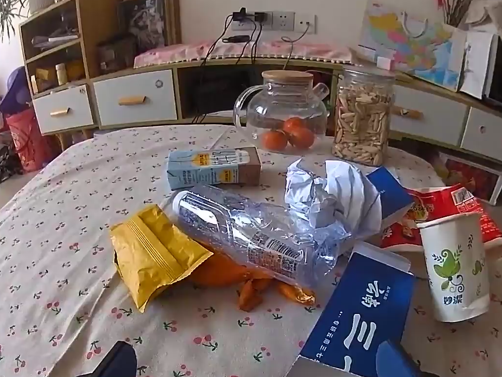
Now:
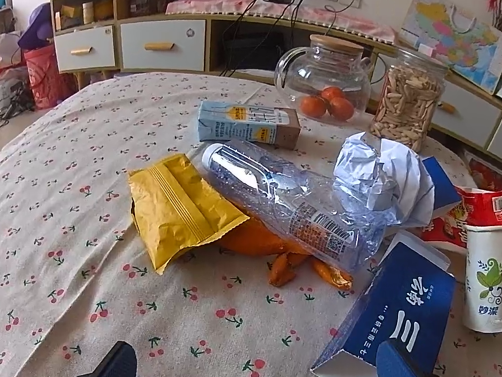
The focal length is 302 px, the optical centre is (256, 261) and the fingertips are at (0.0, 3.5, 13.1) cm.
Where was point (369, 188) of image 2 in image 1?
[309, 209]
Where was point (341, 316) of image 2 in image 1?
[308, 330]
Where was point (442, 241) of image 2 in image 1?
[401, 244]
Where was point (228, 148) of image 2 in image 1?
[191, 194]
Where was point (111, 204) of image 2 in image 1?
[98, 257]
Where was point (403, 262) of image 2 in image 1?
[362, 270]
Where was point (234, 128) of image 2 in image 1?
[199, 174]
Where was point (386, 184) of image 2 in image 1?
[323, 202]
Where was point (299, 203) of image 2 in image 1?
[253, 234]
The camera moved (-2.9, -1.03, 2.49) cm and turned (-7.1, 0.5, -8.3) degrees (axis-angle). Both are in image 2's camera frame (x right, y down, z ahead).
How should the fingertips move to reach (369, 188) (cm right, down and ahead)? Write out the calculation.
Match in image 1: (309, 209)
Lens distortion: too large to triangulate
Depth by eye ~ 17.8 cm
Right of the camera ~ 7.1 cm
Down from the camera ~ -4.6 cm
Offset = (right, down, depth) - fingertips = (7.1, -4.6, 17.8) - (0.0, 3.5, 13.1) = (7.1, -8.1, 4.7) cm
Between the fingers? no
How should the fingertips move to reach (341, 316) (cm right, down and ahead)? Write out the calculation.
Match in image 1: (308, 330)
Lens distortion: small
Without the rotation = (308, 330) rotated by (7.1, -0.5, 8.3) degrees = (297, 298)
Shift in x = 297 - 341 = -44 px
Pixels from centre = 297 - 256 = 41 px
Depth = (focal length * move right - pixels from centre * move ahead) / shift = (302 * (-2.9) - 41 * 2.49) / (-44) = (-875.8 - 102.09) / (-44) = -977.89 / (-44) = 22.2 cm
Right of the camera ~ 6.5 cm
Down from the camera ~ 4.3 cm
Offset = (right, down, depth) - fingertips = (6.5, 4.3, 22.2) - (0.0, 3.5, 13.1) = (6.5, 0.8, 9.1) cm
Between the fingers? no
